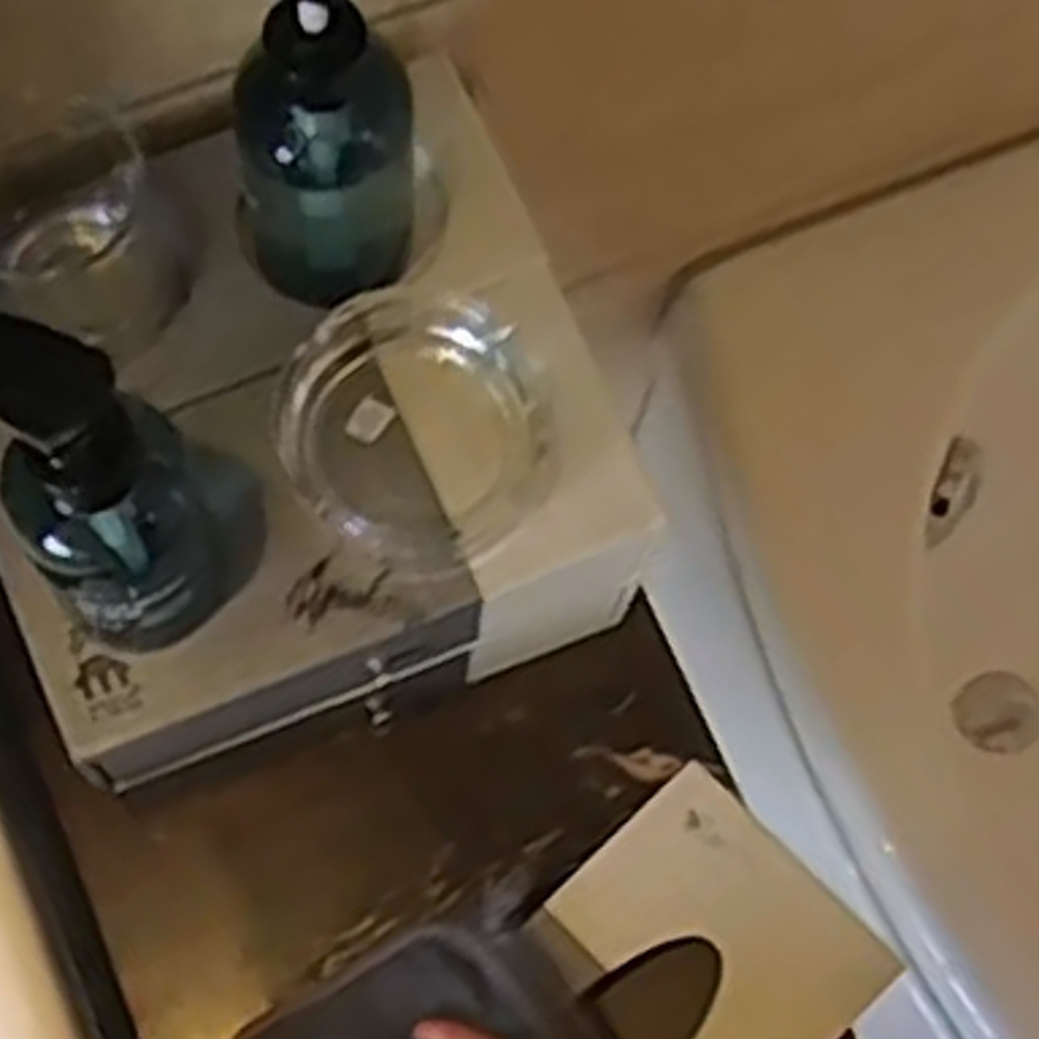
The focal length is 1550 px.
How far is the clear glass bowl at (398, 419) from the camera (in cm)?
60.5
